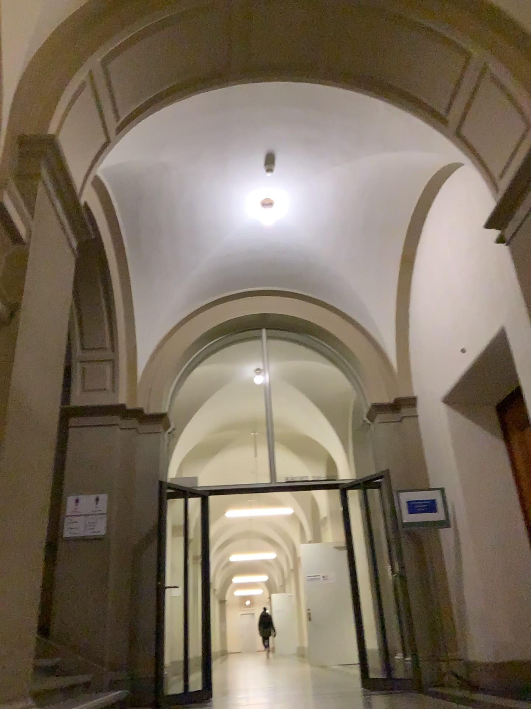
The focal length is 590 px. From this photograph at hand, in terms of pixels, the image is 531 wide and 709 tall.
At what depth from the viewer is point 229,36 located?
430 centimetres

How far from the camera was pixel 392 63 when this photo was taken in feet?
14.1

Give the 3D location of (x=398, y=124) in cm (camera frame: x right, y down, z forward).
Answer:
(112, -186, 493)

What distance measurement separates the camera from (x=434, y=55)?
4.06m

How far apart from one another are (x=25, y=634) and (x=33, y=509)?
526 mm

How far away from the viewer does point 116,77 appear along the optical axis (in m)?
3.94

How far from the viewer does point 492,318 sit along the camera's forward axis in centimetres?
486

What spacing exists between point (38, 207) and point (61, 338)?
73cm

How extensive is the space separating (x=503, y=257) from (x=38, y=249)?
11.4 ft

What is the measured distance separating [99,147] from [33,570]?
2.77 m

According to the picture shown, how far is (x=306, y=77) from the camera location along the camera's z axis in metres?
4.53

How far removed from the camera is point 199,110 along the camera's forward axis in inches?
192

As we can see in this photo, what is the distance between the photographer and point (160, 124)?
15.8 feet

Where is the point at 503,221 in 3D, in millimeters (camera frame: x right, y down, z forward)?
(1612, -845, 3975)

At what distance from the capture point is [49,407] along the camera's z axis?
308 cm

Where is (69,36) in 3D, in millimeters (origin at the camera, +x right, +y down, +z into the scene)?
(-1175, -1870, 3549)
